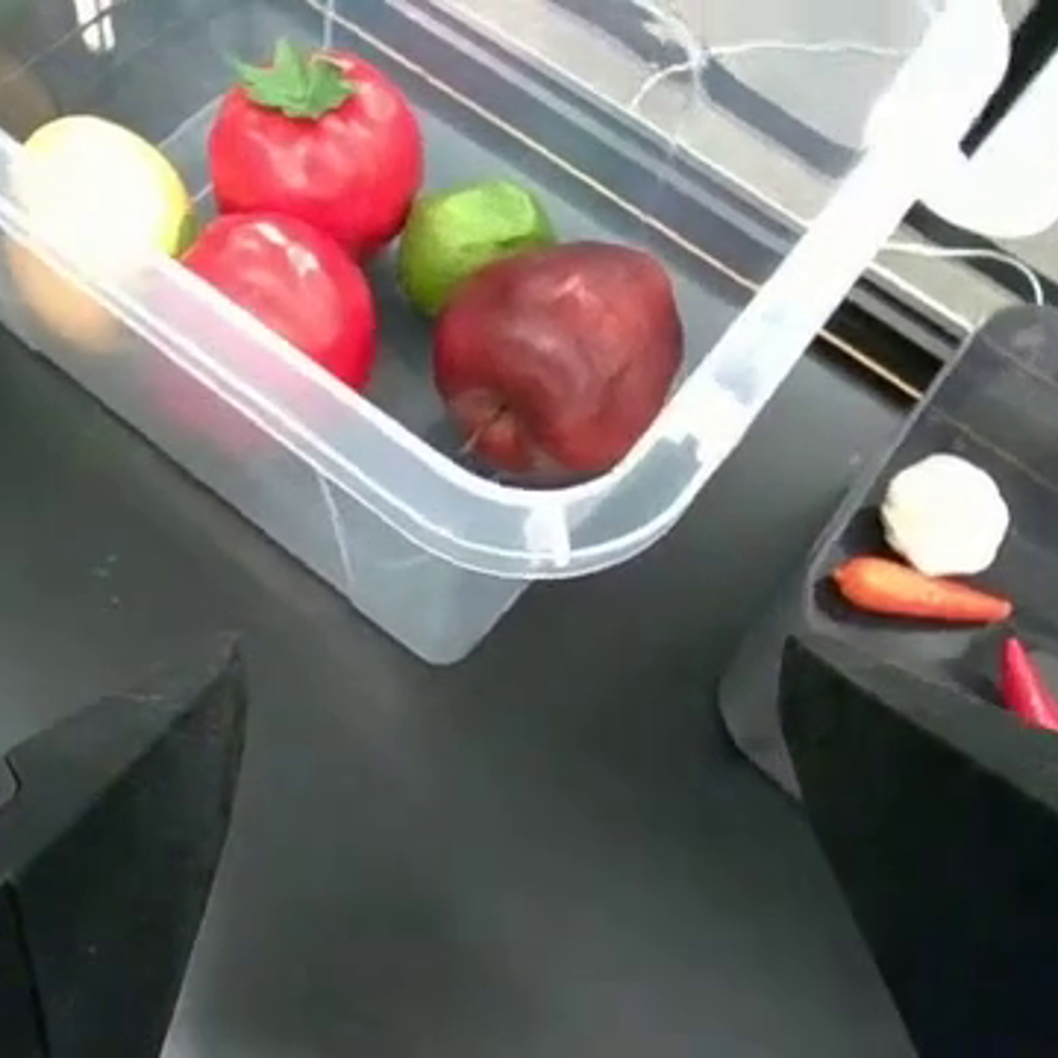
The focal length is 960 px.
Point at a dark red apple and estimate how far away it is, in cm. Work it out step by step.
Pixel: (559, 321)
Endpoints: (433, 357), (680, 357)
Size in the image = 680 - 433 = 247 px
True size ≈ 7.4 cm
Depth = focal length × true size / size in the image = 960 × 7.4 / 247 = 28.8 cm
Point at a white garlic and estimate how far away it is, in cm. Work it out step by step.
Pixel: (944, 509)
Endpoints: (918, 570), (972, 462)
Size in the image = √((972 - 918)² + (570 - 462)²) = 121 px
True size ≈ 3.8 cm
Depth = focal length × true size / size in the image = 960 × 3.8 / 121 = 30.1 cm
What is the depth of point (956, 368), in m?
0.260
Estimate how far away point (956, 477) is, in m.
0.300
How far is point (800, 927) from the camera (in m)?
0.272
